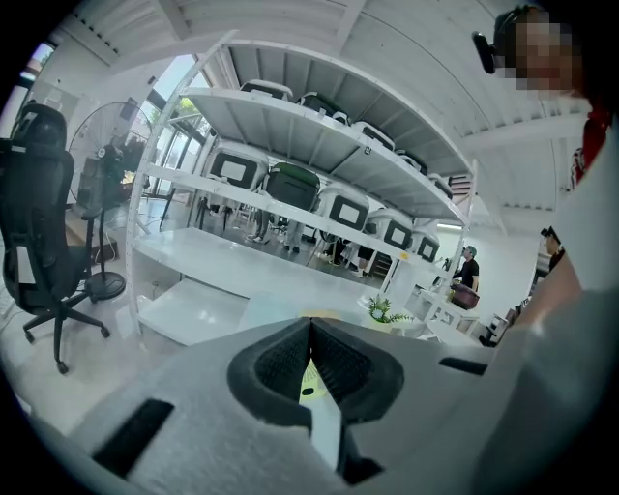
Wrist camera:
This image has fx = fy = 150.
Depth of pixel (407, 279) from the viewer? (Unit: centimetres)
131.4 cm

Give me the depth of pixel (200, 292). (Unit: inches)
41.5 in

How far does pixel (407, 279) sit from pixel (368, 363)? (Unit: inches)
64.3 in

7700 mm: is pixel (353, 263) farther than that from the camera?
no

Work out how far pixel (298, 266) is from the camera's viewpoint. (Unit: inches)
46.6 in

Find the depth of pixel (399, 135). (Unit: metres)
0.835 m

